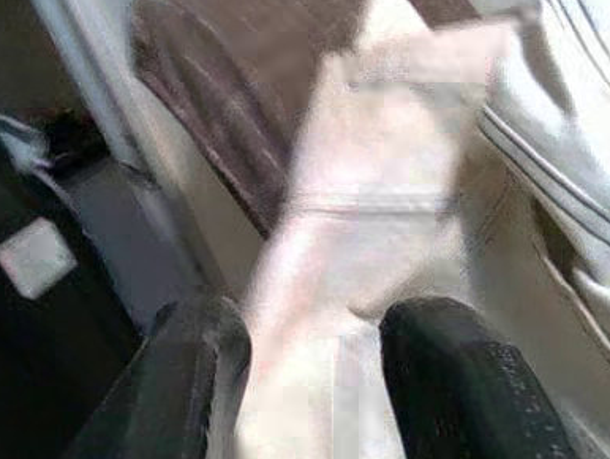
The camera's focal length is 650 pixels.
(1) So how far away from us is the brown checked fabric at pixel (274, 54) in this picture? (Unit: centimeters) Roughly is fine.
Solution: Approximately 38 cm.
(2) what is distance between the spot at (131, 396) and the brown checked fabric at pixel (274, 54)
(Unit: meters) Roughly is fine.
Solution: About 0.33 m.
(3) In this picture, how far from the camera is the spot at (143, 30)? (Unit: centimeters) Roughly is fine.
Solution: I'd say 42 cm.
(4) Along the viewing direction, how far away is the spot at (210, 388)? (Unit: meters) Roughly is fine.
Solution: Roughly 0.07 m.
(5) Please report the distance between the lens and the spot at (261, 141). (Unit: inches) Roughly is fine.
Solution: 15 in, roughly.
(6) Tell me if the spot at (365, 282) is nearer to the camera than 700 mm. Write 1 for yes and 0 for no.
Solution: 1
